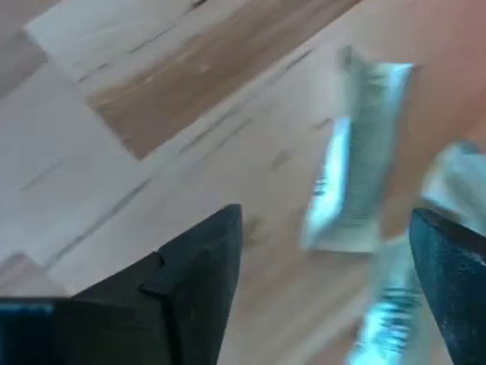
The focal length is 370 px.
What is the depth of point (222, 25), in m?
0.104
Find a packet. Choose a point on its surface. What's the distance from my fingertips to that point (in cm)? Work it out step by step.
Where the fingertips would meet: pixel (332, 227), depth ≈ 11.0 cm
Packet: pixel (342, 216), depth ≈ 12.1 cm
Forward = object depth - fingertip depth = 12.1 - 11.0 = 1.1 cm
Right of the fingertips ≈ 0.4 cm
Down from the fingertips ≈ -0.1 cm
Straight-line distance = √(forward² + right² + down²) = √(1.1² + 0.4² + (-0.1)²) = 1.2 cm
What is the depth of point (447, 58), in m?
0.122
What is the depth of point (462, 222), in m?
0.131
